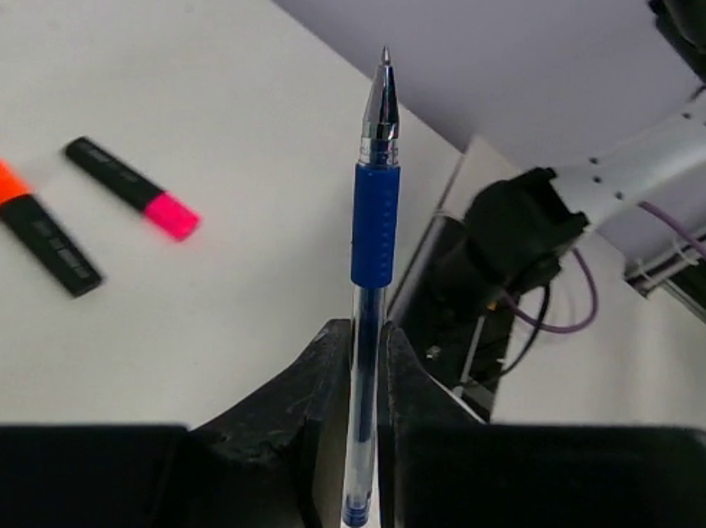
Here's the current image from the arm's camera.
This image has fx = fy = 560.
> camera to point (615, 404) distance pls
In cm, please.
57.5 cm
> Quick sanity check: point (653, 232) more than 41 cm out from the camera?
yes
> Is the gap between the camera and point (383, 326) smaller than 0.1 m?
no
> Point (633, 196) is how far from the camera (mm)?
432 mm
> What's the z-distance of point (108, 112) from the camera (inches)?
18.3 in
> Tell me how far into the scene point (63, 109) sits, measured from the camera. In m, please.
0.444 m
